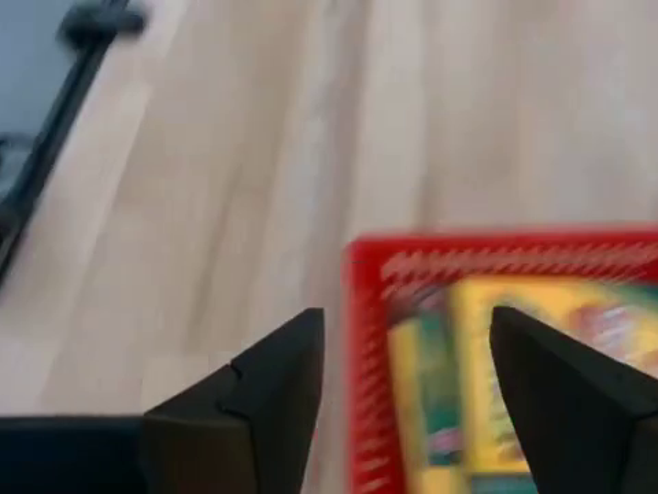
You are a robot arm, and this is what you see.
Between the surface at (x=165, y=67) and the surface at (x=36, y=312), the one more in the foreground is the surface at (x=36, y=312).
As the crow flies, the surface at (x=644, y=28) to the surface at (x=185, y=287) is 332 mm.
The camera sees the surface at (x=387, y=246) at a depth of 184 mm.
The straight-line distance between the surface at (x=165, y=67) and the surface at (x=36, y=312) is 172 mm.
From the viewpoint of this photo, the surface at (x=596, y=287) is 171 mm away.
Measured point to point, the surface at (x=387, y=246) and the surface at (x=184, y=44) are 226 mm apart.
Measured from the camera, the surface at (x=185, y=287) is 238 mm away.
